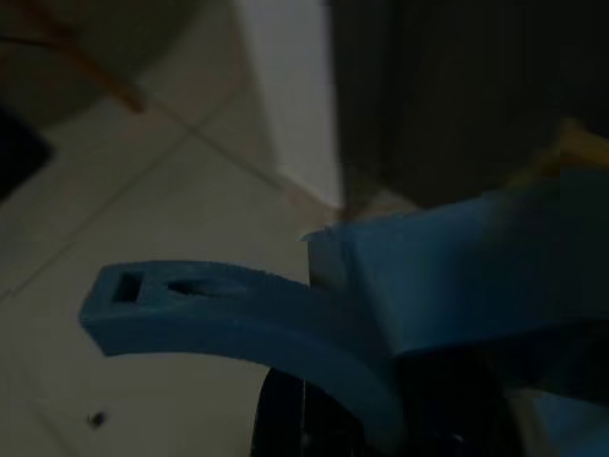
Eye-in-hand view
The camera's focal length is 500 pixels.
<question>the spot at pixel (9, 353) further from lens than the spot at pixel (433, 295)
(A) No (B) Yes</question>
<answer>B</answer>
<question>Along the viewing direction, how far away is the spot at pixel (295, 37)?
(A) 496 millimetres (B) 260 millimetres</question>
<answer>A</answer>
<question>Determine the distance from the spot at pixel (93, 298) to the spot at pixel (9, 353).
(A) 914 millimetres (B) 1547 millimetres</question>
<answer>A</answer>
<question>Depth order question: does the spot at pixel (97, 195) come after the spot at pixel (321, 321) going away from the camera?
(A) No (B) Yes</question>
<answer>B</answer>
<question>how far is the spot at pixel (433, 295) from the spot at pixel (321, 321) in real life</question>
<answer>20 millimetres.</answer>
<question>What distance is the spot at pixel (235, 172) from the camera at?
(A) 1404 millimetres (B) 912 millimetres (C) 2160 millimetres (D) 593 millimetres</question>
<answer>B</answer>
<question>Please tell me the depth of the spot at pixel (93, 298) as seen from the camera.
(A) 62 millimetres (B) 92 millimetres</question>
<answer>A</answer>
